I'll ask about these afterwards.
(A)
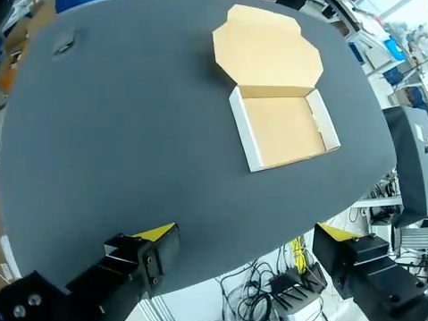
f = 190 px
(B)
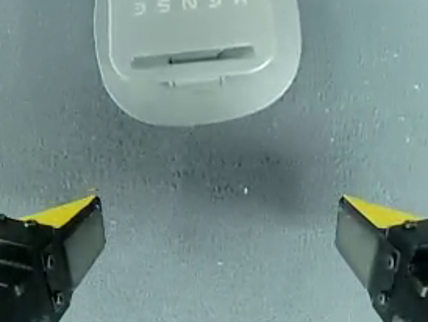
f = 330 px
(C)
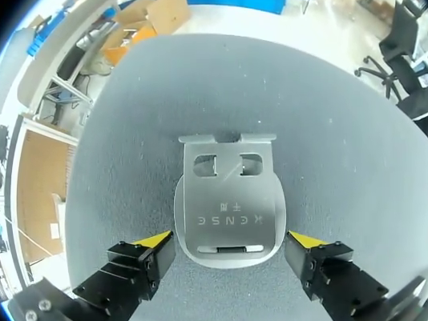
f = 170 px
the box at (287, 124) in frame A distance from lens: 14 inches
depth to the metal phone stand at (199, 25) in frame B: 4 inches
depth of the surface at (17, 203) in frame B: 5 inches
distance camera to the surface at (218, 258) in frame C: 4 inches
